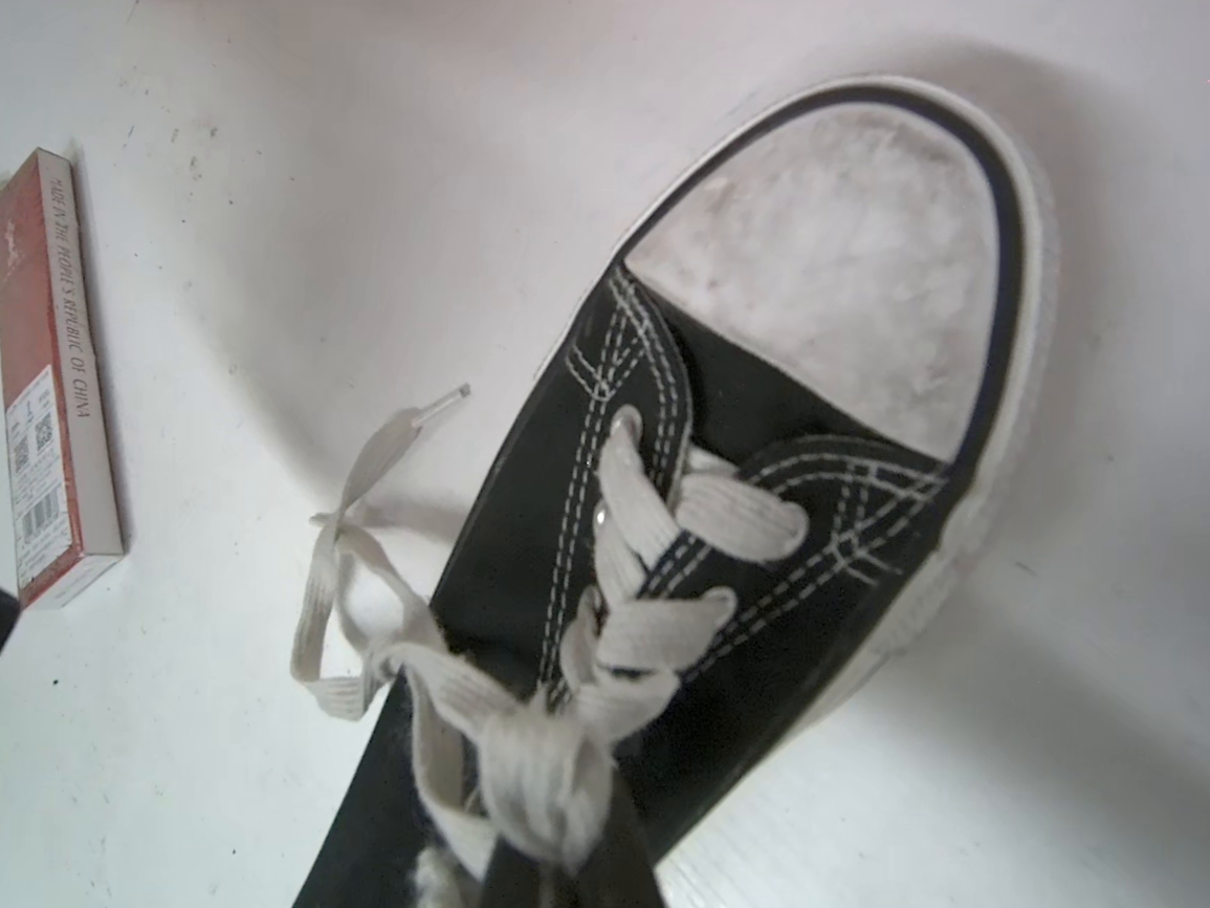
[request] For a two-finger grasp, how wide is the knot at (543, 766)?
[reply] approximately 0.016 metres
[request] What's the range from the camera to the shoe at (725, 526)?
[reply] approximately 0.113 metres
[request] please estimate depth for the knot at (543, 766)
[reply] approximately 0.080 metres
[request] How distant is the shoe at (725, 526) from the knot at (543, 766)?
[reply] approximately 0.048 metres
